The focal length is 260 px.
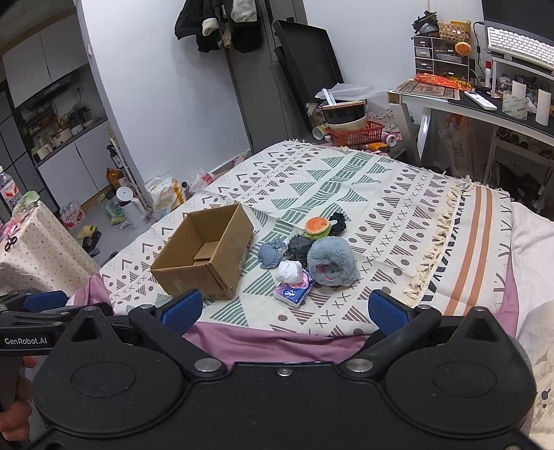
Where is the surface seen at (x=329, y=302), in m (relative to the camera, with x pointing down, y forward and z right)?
(0.129, 0.431, 0.077)

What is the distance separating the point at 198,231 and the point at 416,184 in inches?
23.03

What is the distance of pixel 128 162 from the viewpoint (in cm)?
149.4

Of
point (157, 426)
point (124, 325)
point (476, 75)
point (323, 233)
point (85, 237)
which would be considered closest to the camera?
point (157, 426)

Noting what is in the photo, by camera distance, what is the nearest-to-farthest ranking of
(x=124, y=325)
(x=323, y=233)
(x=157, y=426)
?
(x=157, y=426) < (x=124, y=325) < (x=323, y=233)

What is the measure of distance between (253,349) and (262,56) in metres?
1.63

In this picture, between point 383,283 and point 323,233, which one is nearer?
point 383,283

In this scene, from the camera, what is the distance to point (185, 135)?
158.7cm

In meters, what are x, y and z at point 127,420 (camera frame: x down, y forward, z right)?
(0.037, 0.032, -0.030)

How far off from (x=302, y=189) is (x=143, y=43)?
1421mm

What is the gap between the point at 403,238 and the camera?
508 millimetres

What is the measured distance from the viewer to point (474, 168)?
79.6 centimetres

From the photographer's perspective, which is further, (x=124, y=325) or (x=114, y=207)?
(x=114, y=207)

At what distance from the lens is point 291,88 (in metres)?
1.00

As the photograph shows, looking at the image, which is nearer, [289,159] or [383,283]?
[383,283]

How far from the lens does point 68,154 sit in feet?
5.91

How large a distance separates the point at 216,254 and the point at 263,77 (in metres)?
1.48

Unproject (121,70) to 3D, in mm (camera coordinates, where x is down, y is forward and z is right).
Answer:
(-938, 1091, -973)

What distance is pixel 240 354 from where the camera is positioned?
1.243 ft

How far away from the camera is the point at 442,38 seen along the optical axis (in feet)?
1.97

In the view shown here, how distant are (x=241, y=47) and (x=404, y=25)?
993mm

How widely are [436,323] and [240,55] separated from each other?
1.91m

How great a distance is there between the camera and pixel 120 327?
71 mm
